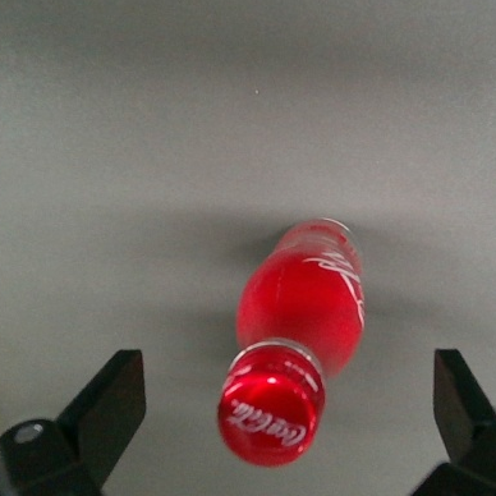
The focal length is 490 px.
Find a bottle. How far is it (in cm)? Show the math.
Location: (301, 311)
Endpoints: (237, 330), (352, 354)
Size in the image = √((352 − 237)² + (354 − 330)²) = 117 px
Real size ≈ 4.0 cm
Distance from the camera = focal length × real size ÷ size in the image = 490 × 4.0 ÷ 117 = 16.8 cm
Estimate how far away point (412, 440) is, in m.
0.305
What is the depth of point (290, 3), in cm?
28.9
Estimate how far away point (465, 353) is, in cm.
29.8
